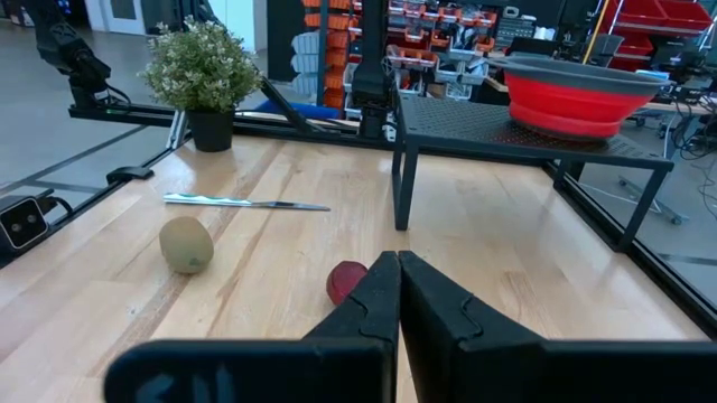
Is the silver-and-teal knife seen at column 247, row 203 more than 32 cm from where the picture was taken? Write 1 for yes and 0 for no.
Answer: 1
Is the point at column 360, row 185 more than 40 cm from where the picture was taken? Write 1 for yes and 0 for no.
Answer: 1
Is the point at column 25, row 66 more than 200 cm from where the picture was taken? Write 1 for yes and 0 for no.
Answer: 1
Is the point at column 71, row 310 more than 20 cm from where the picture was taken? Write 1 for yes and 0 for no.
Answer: 1
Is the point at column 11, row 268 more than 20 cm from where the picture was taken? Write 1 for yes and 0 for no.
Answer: 1
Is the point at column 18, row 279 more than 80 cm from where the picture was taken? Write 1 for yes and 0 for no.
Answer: 0
